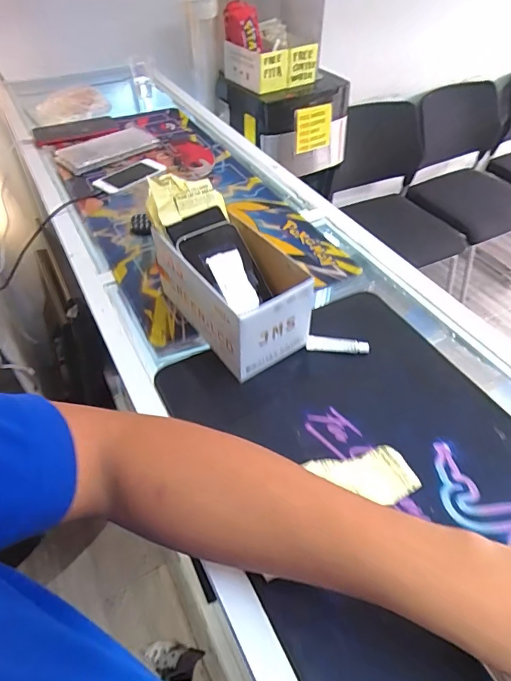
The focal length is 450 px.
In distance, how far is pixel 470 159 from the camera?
7.274ft

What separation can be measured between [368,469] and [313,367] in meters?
0.13

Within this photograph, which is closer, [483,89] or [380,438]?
[380,438]

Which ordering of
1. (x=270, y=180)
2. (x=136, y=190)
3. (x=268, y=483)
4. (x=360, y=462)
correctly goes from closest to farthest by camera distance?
(x=268, y=483)
(x=360, y=462)
(x=136, y=190)
(x=270, y=180)

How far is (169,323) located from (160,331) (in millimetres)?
14

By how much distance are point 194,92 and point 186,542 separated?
4.144 feet

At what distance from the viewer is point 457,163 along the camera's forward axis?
2213 mm

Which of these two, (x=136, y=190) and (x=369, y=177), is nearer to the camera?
(x=136, y=190)

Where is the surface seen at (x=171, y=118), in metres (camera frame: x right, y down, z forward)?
(-0.177, -0.468, 0.941)

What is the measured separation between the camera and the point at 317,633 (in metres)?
0.31

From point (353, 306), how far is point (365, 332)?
4.5cm

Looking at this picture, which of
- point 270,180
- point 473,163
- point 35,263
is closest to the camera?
point 270,180

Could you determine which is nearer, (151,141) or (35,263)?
(151,141)

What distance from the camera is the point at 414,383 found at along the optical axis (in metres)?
0.46

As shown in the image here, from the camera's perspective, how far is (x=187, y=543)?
0.908ft

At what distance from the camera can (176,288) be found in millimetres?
497

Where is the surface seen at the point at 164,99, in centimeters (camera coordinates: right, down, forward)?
(-21.0, -55.8, 103.2)

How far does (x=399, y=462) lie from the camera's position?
39.9 cm

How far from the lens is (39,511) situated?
24.6 centimetres

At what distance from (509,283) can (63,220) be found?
2244 millimetres

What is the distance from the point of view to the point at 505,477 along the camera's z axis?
15.59 inches

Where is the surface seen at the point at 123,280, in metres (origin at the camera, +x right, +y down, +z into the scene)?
(-0.170, -0.077, 0.575)

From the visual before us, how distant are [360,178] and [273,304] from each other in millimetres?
1756
